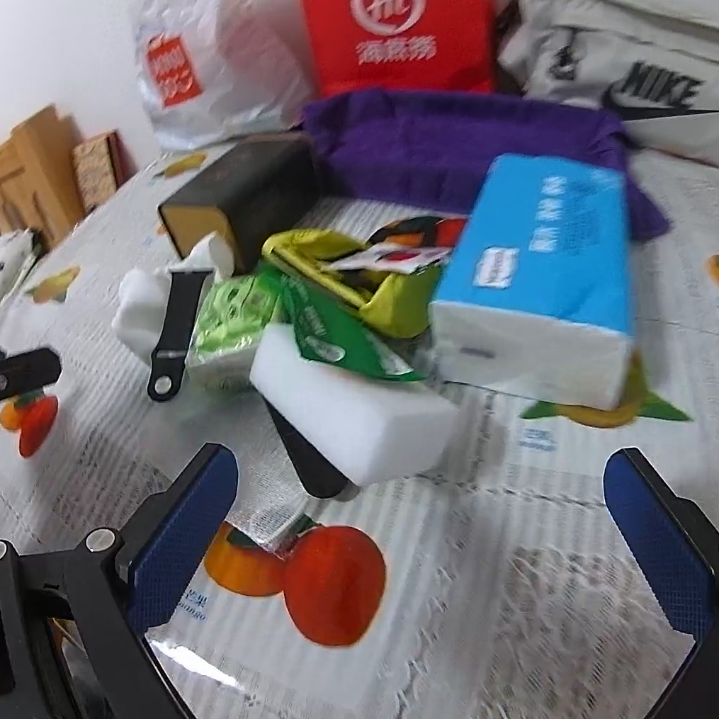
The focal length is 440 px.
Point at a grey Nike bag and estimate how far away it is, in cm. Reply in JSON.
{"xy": [700, 89], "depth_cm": 34.7}
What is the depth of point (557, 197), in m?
0.229
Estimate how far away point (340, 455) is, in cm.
15.4
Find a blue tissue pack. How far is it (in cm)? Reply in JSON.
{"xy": [530, 307], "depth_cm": 17.6}
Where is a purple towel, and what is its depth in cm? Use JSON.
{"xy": [401, 147], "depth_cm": 42.6}
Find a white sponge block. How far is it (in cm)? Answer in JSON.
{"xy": [377, 428], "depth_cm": 15.0}
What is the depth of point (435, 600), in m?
0.145
